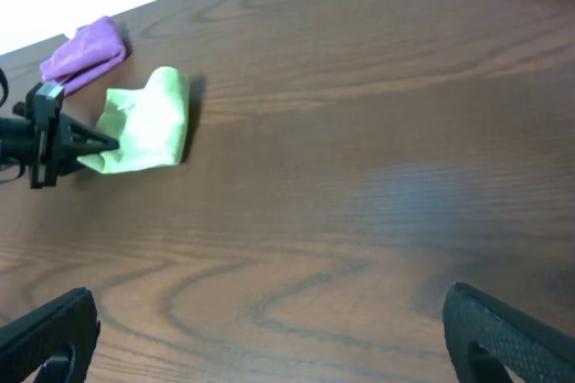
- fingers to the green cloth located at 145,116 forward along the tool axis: 37.3 cm
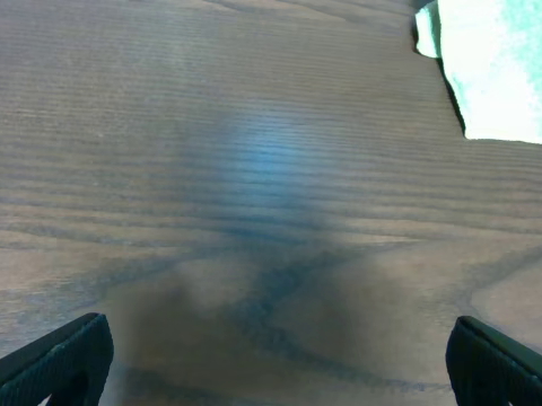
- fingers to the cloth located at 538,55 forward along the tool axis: 21.3 cm
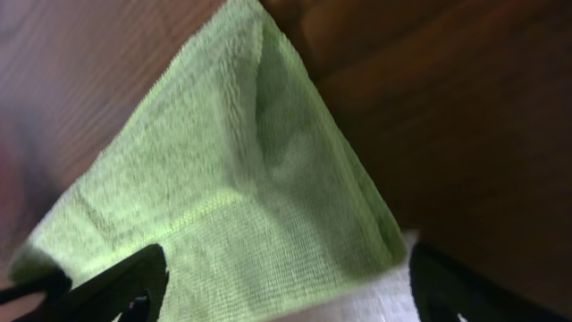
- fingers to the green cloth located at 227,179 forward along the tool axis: 4.3 cm
